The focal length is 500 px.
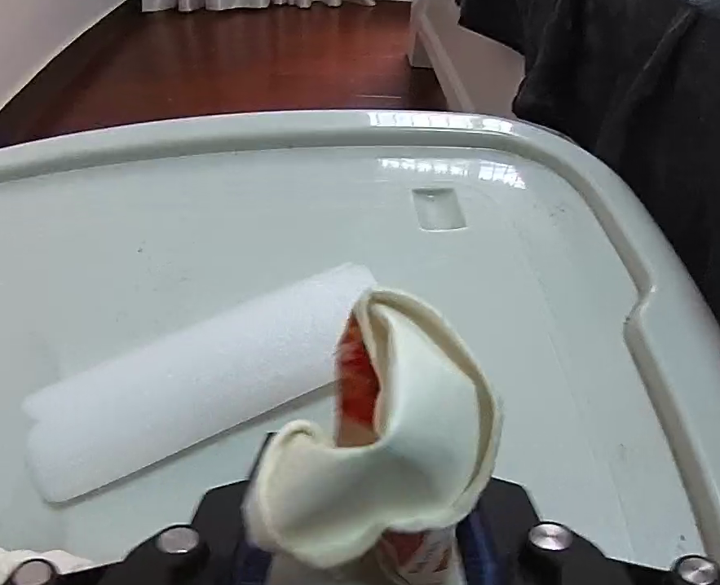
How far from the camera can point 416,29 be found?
1.149m

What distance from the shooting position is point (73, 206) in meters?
0.211

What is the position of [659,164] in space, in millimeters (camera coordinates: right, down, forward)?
(159, -70, 228)

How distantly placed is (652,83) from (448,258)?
160 mm

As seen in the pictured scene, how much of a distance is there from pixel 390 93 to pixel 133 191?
3.342 ft

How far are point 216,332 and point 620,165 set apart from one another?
23.6 cm

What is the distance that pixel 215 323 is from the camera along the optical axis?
14.6cm

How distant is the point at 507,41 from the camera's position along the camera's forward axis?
469 millimetres

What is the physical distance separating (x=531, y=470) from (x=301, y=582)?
0.074 meters

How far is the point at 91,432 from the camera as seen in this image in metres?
0.122

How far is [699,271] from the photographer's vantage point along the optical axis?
19.7cm

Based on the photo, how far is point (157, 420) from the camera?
13.0cm

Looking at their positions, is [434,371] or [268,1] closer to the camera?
[434,371]

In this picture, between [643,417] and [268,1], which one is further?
[268,1]

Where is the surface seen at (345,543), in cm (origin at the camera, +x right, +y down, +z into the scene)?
(-0.2, 3.8, 7.0)

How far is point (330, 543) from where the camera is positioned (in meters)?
0.069

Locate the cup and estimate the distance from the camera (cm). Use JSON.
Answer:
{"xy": [404, 459], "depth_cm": 7.0}

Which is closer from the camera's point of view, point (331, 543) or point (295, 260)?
point (331, 543)
